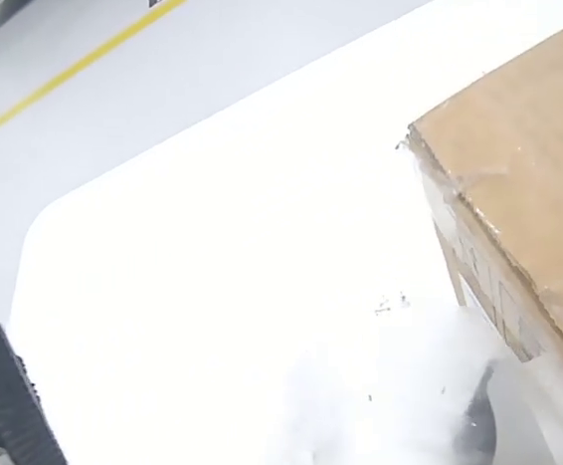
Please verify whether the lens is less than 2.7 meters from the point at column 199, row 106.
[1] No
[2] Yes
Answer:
2
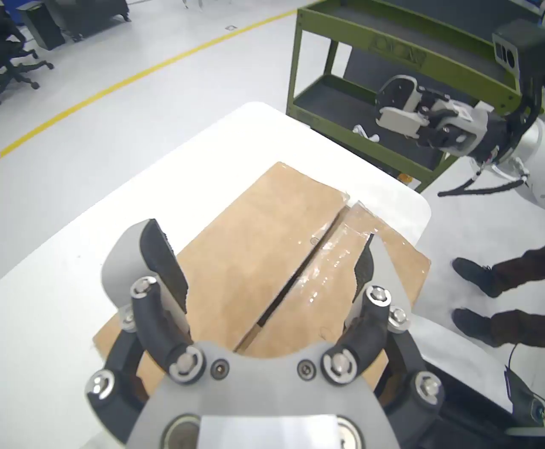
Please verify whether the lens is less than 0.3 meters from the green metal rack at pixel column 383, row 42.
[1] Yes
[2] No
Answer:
2
